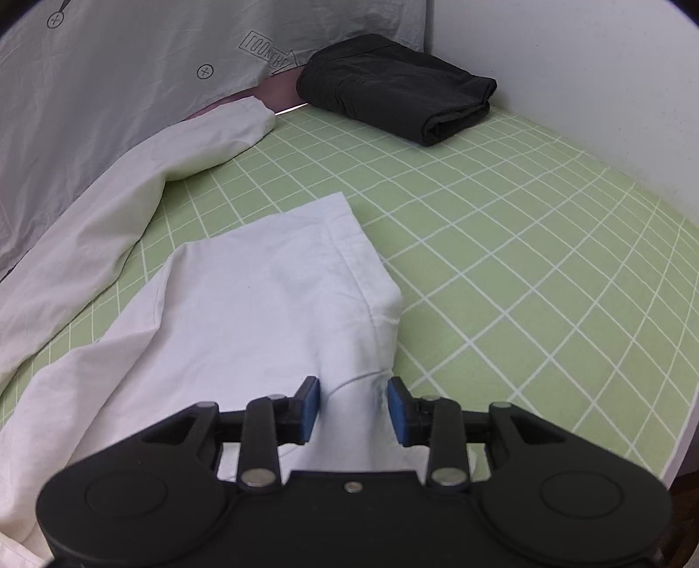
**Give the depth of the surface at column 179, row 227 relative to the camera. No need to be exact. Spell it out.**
thirty-two centimetres

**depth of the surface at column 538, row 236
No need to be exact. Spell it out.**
twenty-six centimetres

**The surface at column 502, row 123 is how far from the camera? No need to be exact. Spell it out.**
forty-one centimetres

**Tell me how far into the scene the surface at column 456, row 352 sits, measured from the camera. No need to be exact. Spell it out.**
twenty centimetres

